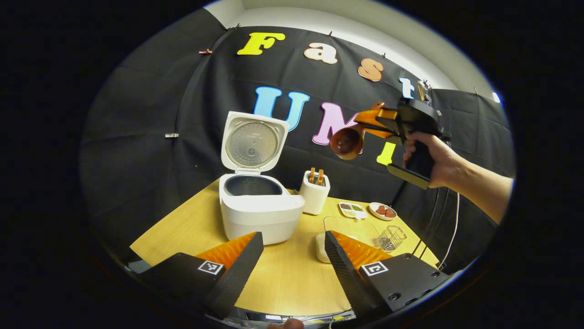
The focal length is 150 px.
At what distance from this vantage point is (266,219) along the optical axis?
0.34 meters

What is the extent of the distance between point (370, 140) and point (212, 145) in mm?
1041

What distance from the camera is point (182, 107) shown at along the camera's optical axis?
27.28 inches

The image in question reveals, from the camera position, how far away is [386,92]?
0.76m

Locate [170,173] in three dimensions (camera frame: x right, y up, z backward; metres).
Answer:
(-0.838, -0.050, -0.744)

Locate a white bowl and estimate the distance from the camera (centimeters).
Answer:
[320,247], 37.4 centimeters

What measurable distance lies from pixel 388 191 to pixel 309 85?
105.9 cm

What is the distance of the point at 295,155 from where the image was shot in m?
0.89

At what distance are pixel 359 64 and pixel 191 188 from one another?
160.3cm

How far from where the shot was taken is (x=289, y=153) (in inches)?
34.87

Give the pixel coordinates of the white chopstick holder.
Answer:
[315,193]

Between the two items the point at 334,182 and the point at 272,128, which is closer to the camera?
the point at 272,128

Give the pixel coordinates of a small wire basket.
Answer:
(391, 237)

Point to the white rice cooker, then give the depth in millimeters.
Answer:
[255, 210], 319 millimeters

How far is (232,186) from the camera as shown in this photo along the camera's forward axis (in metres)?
0.50

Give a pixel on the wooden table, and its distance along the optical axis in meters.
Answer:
[182, 226], 0.343 meters

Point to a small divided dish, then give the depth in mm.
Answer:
(351, 210), 714 mm

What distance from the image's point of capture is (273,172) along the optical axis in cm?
91.3

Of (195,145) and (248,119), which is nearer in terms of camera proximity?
(248,119)

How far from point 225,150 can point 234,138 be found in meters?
0.06

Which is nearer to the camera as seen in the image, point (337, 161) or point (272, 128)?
point (272, 128)

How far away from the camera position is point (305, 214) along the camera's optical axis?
631 mm

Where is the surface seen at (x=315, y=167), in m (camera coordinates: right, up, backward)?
(0.144, -0.004, -0.918)
